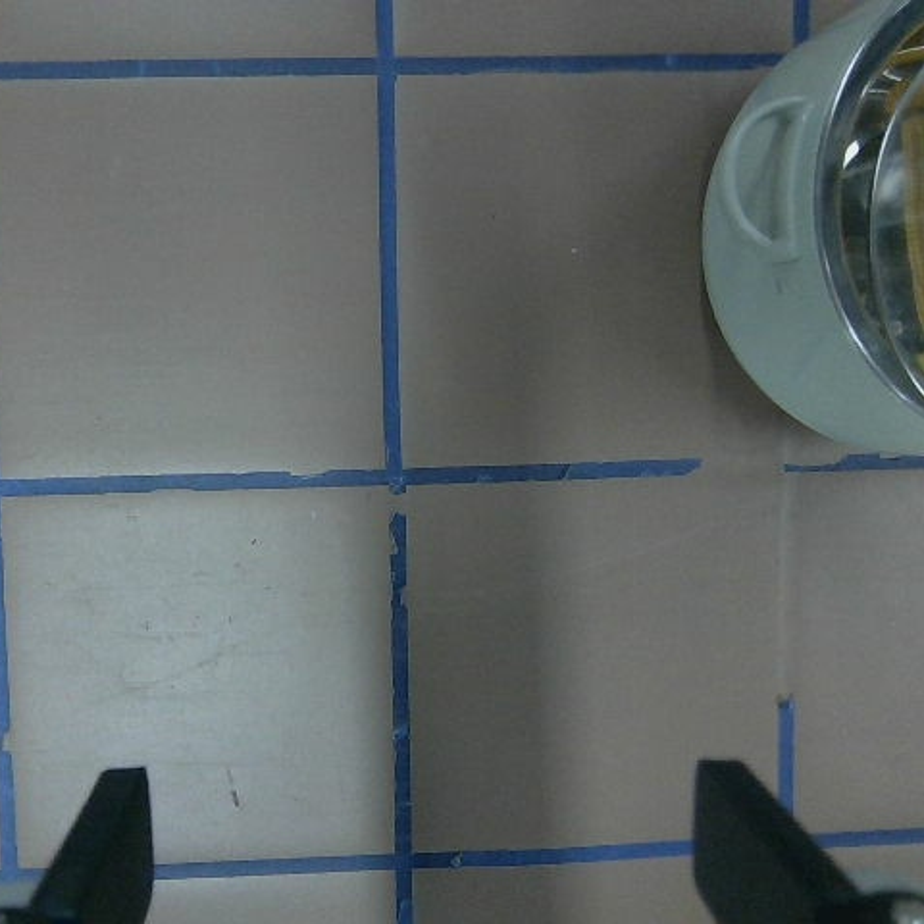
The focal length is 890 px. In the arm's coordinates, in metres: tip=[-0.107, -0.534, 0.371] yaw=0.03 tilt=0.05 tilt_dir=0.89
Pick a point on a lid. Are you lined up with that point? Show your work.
Lid: pixel (915, 168)
Where the gripper would land: (347, 519)
Gap right in the picture ≈ 0.245 m
Gap up in the picture ≈ 0.169 m
Picture right, in the arm's axes = (cos(yaw), sin(yaw)) = (cos(0.03), sin(0.03)) = (1.000, 0.030)
Picture up, in the arm's axes = (-sin(yaw), cos(yaw)) = (-0.030, 1.000)
Move = gap right × picture right + gap up × picture up = 0.245 × (1.000, 0.030) + 0.169 × (-0.030, 1.000) = (0.240, 0.176) m
Target = tip + move = (-0.107, -0.534) + (0.240, 0.176) = (0.133, -0.358) m
Distance to move = √(0.240² + 0.176²) = 0.298 m
Lined up (within 0.02 m)? 0.298 ≥ 0.02, so no
